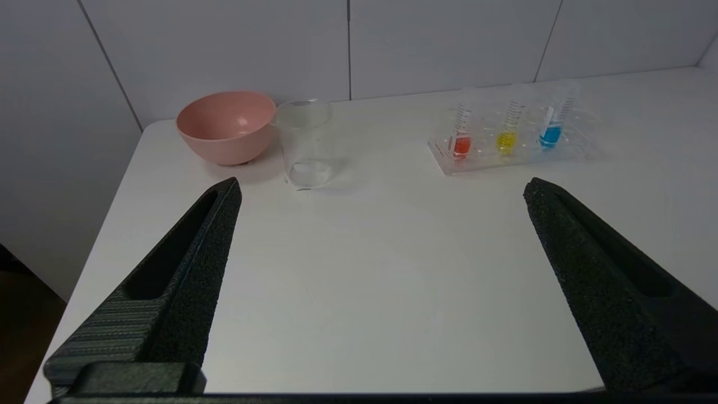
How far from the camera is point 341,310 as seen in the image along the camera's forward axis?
0.390 m

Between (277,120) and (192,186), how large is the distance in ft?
0.580

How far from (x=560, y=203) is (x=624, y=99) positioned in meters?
0.753

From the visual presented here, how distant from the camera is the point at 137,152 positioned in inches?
23.28

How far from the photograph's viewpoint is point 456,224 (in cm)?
47.2

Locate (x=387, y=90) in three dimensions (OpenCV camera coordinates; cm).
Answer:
(6.5, -21.9, 72.4)

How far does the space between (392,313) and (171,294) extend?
338 mm

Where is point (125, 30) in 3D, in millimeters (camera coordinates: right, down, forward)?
(-361, -265, 562)

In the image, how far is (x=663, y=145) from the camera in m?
0.581

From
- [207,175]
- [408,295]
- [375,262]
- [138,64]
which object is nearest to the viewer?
[408,295]

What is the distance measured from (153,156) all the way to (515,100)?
0.648 meters

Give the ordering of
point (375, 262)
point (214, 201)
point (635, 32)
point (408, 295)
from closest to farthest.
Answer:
point (214, 201) < point (408, 295) < point (375, 262) < point (635, 32)

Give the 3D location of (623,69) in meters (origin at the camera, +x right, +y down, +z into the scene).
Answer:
(0.583, -0.281, 0.779)

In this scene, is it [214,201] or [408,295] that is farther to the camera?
[408,295]

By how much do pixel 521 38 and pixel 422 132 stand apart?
291 millimetres

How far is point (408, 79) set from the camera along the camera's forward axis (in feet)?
2.348

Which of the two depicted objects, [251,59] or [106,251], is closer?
[106,251]

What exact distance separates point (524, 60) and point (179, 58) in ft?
2.140

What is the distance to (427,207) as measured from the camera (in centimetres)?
49.4

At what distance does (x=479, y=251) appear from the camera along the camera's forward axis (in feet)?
1.449

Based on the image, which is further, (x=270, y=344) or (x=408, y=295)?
(x=408, y=295)

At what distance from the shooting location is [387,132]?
617 mm

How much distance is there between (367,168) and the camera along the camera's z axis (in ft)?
1.820
